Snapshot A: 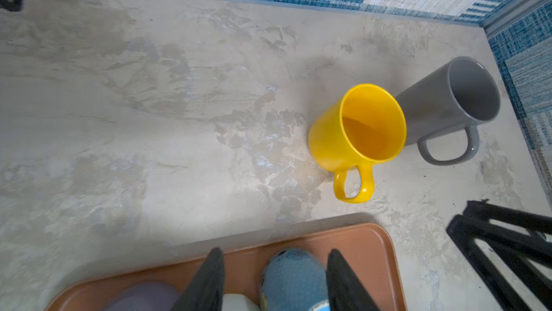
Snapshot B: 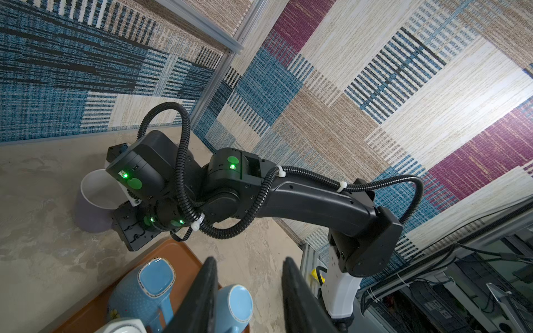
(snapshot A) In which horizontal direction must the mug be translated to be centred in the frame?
Left.

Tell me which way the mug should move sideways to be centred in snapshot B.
Right.

